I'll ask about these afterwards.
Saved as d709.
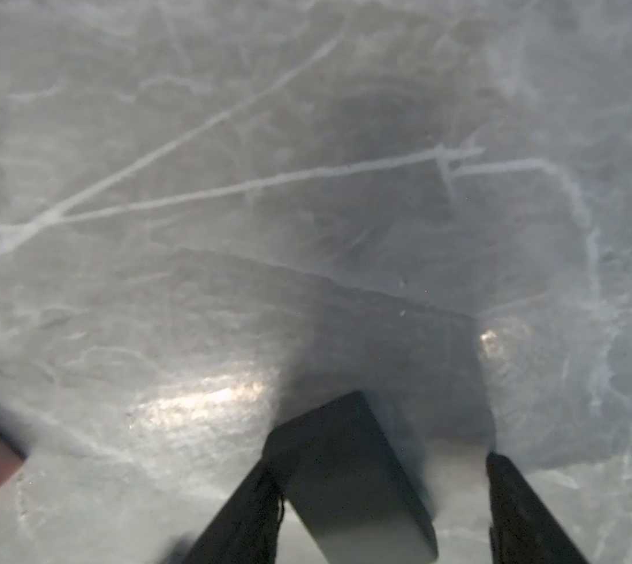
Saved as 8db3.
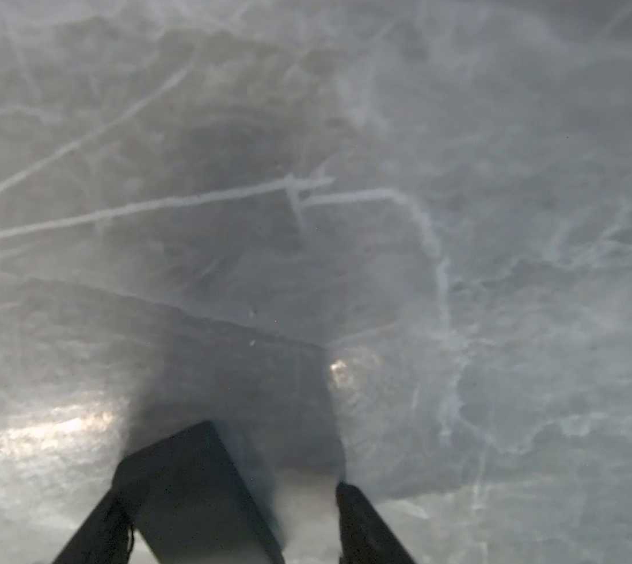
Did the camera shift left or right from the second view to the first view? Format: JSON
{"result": "left"}
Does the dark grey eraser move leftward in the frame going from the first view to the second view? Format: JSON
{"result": "yes"}
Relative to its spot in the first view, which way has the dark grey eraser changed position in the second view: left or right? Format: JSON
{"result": "left"}
